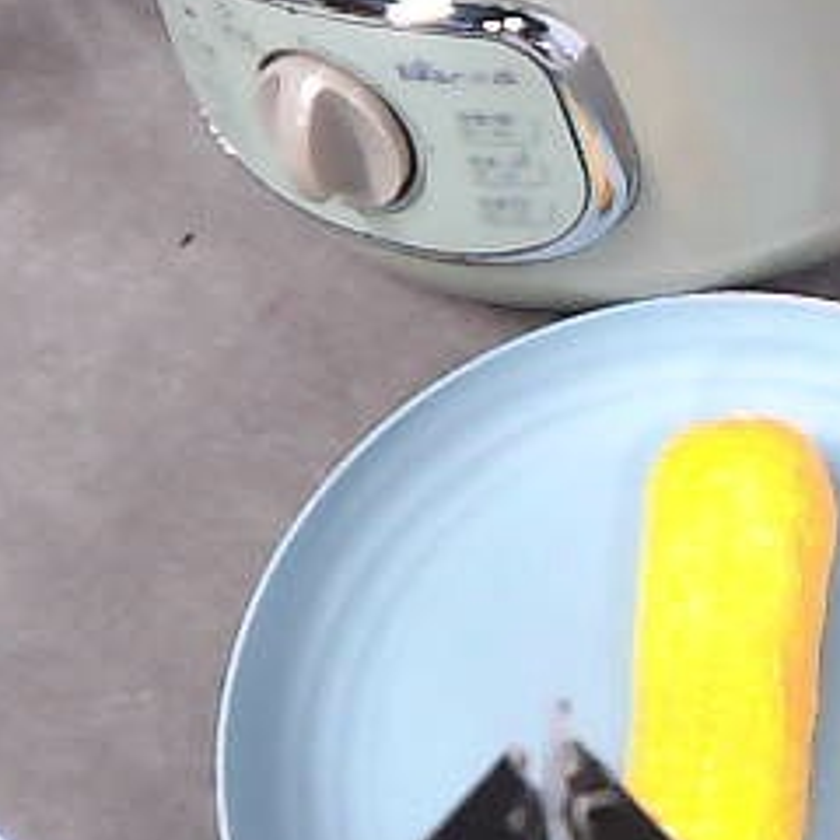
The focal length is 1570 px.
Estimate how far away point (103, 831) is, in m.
0.359
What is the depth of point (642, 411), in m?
0.381
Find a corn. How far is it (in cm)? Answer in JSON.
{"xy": [743, 516], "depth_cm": 32.5}
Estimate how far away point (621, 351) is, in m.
0.381
